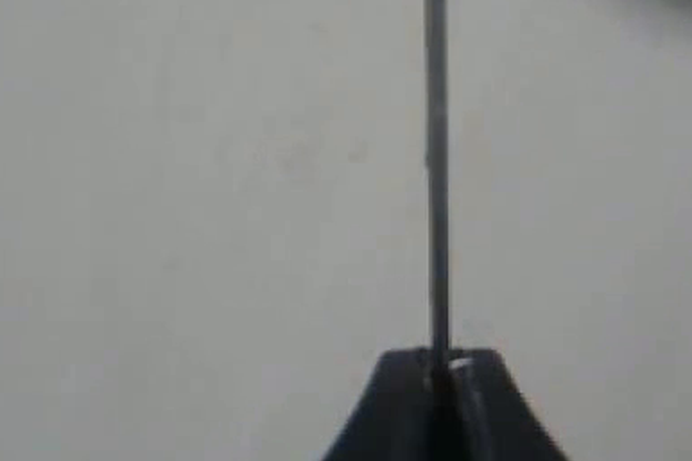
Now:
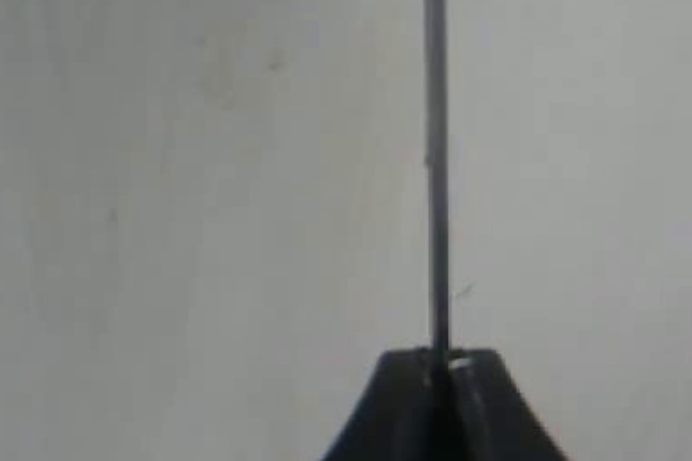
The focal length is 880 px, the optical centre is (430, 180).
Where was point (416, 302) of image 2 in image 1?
hidden
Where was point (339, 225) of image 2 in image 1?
[380, 303]
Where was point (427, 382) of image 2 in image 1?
on the gripper
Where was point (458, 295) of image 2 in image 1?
hidden
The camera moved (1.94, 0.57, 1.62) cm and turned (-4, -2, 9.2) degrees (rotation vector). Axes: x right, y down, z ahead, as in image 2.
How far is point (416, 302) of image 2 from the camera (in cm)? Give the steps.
Same point in image 1: hidden, so can't triangulate
Depth ≈ 19.9 cm
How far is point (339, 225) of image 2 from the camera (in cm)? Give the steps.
Same point in image 1: (380, 303)
Lens distortion: small
Corrected for the turn = (380, 303) rotated by (4, 2, -9.2) degrees = (426, 245)
Shift in x = 426 − 339 = 87 px
Pixels from centre = 426 − 430 = -4 px
Depth = (focal length × move right − pixels from centre × move ahead) ÷ shift = (880 × 1.94 − (-4) × 1.62) ÷ 87 = (1707.2 − (-6.48)) ÷ 87 = 1713.68 ÷ 87 = 19.7 cm
